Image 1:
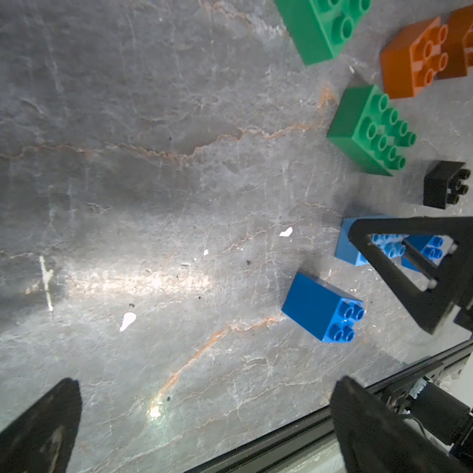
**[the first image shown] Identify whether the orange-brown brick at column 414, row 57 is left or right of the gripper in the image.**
right

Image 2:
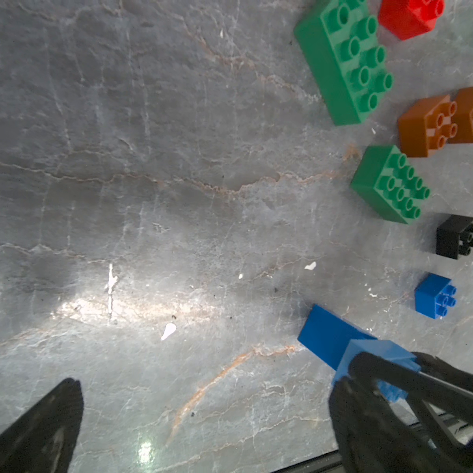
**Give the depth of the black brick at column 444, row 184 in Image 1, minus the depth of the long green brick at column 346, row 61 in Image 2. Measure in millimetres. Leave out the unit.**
102

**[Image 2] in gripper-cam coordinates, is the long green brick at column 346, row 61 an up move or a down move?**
up

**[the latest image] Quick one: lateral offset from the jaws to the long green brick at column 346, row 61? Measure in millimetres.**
right by 77

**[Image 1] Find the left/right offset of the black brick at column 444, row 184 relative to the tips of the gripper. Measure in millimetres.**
right by 225

